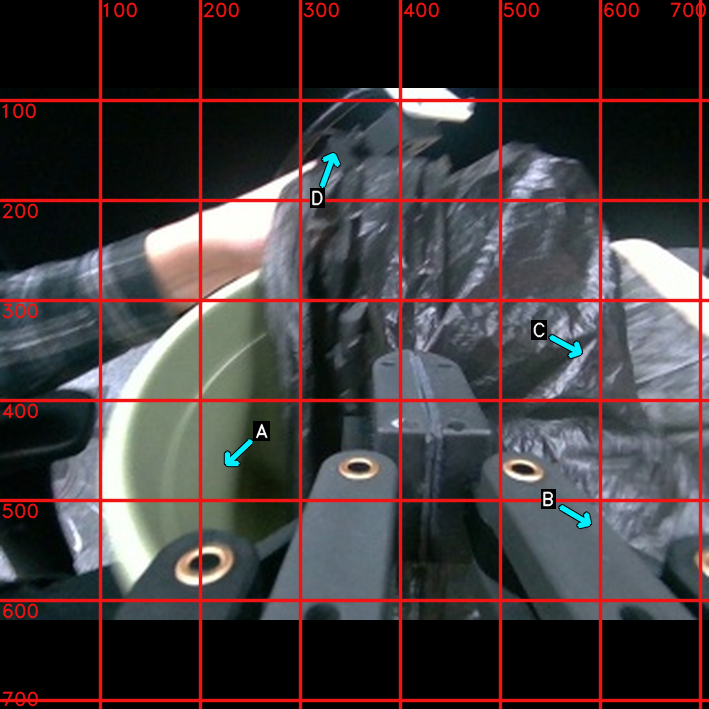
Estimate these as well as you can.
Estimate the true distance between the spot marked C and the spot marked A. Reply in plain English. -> Looks like 16.2 cm.
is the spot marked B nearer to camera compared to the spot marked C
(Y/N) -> Y
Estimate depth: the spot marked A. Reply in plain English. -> Its depth is about 23.0 cm.
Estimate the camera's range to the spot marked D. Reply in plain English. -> The depth is 29.0 cm.
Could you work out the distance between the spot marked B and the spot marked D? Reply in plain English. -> Estimated: 27.2 cm.
